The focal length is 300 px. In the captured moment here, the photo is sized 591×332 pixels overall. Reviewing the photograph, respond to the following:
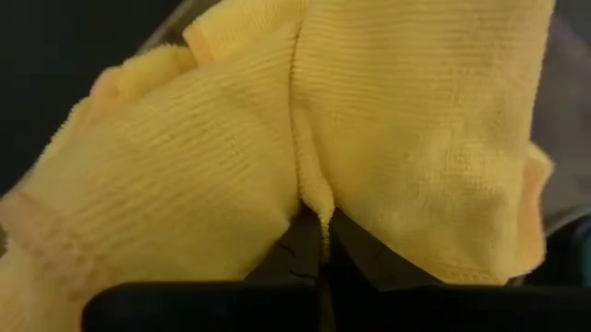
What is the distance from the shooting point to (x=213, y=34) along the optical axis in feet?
0.300

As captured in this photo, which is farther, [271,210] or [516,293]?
[271,210]

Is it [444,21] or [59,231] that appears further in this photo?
[444,21]

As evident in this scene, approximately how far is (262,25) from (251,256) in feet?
0.240

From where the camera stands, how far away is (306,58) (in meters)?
0.095

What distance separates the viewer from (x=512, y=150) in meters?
0.093

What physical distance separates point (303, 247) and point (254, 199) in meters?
0.022

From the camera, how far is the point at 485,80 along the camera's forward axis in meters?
0.086

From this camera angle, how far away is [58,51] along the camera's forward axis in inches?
6.33

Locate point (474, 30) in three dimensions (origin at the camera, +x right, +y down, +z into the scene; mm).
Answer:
(50, -39, 84)

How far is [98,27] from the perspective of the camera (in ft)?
0.548

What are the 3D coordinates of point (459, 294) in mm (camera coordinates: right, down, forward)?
(19, 15, 35)

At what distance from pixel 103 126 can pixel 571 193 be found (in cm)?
32.2

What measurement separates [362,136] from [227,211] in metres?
0.048

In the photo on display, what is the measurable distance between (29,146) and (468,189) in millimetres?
203

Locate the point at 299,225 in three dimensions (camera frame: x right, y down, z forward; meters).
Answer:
(0.001, 0.017, 0.087)

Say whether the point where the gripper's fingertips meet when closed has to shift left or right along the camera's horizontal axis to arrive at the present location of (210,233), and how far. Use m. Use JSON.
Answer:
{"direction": "left", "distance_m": 0.034}

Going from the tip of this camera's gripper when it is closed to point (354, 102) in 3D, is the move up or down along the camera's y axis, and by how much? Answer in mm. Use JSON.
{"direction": "up", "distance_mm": 39}

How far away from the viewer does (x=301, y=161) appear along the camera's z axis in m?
0.099

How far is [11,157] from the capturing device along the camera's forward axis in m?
0.151

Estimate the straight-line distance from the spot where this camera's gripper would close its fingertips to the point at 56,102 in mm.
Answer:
157

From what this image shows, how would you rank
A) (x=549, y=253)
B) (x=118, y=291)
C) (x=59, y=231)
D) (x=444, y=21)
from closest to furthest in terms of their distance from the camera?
(x=118, y=291), (x=59, y=231), (x=444, y=21), (x=549, y=253)

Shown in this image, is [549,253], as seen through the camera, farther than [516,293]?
Yes

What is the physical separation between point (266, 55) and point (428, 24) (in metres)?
0.048

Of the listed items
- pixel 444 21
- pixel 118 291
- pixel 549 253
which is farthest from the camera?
pixel 549 253

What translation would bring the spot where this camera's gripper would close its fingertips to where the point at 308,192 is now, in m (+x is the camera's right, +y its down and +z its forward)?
(-0.007, -0.010, -0.012)

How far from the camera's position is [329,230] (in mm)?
86
